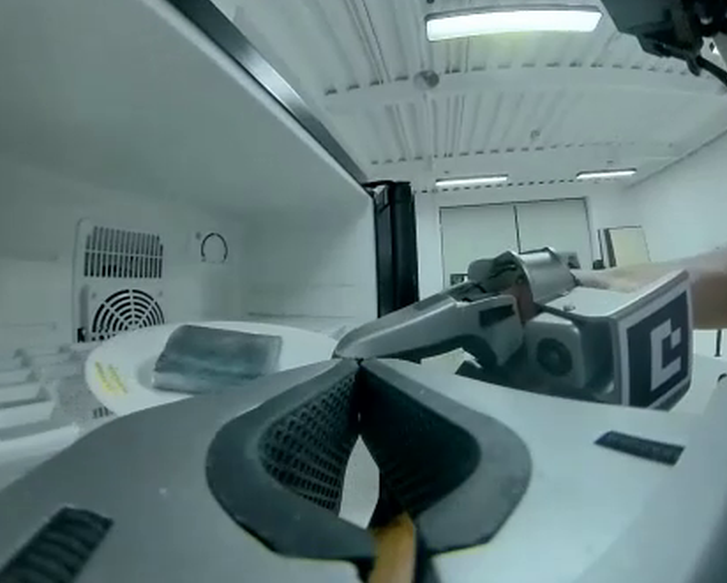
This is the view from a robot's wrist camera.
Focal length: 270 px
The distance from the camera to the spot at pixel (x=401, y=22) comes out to 1.54 m.
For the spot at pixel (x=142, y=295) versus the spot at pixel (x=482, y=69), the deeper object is the spot at pixel (x=482, y=69).
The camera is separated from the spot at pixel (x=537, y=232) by 4.19 m.
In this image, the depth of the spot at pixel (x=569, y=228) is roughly 4.04 m.
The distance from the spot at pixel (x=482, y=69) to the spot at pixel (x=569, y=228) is 3.34 m.
